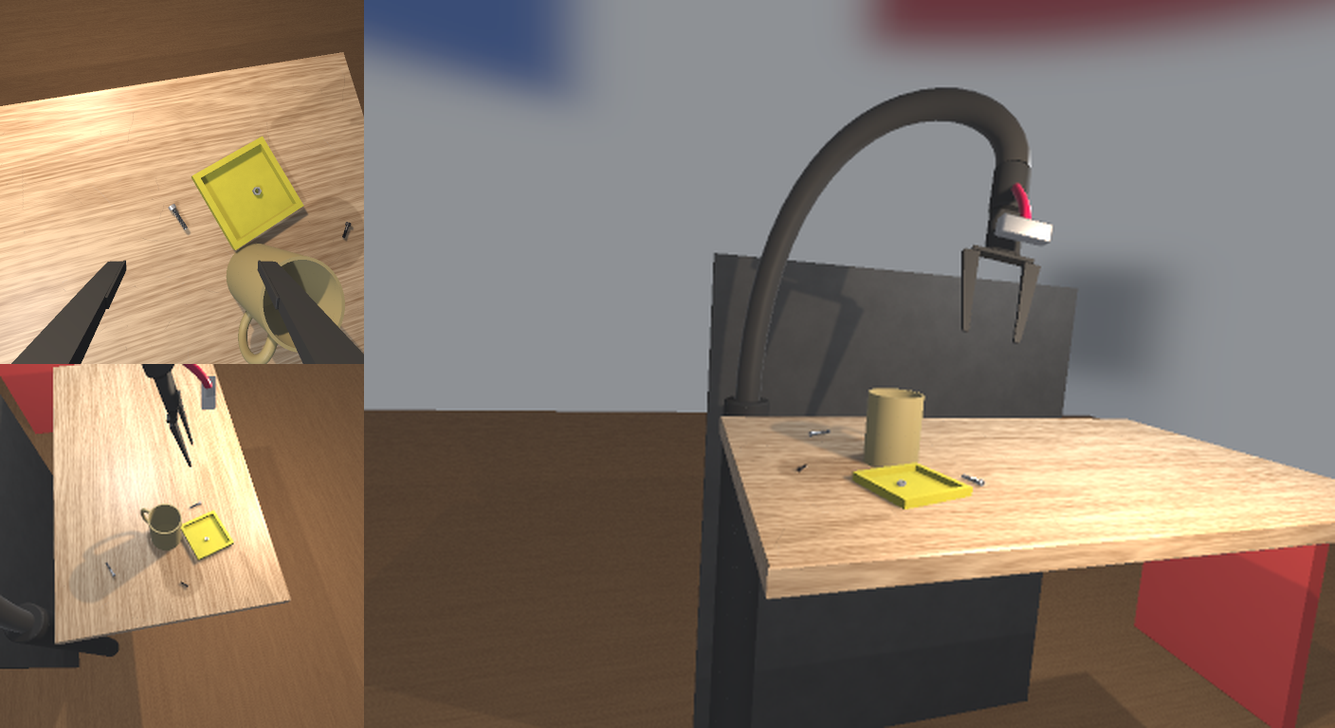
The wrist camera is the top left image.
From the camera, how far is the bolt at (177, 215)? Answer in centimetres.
31.2
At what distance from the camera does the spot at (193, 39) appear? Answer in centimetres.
136.3
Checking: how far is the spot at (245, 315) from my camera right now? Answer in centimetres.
28.6
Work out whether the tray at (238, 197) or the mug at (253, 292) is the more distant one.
tray
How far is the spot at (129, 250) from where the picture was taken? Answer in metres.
0.307
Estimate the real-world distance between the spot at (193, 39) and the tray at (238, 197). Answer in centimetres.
130.2
